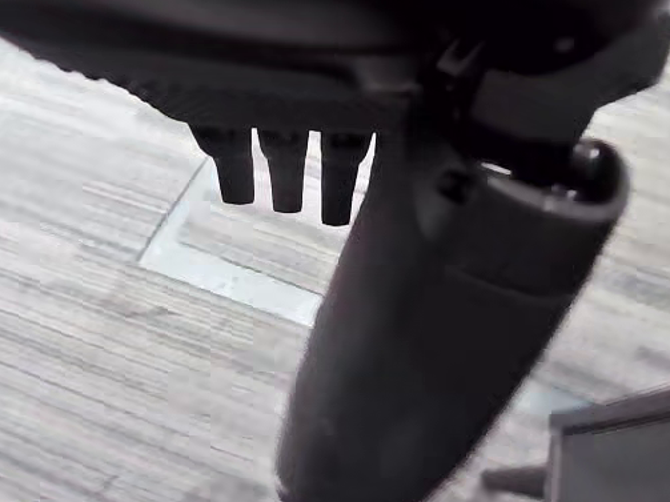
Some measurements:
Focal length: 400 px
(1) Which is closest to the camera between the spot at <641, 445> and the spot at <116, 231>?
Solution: spot at <641, 445>
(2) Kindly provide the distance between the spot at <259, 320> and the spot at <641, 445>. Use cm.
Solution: 52.1
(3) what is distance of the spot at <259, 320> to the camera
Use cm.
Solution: 64.1
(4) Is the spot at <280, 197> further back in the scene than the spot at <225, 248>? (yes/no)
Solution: no
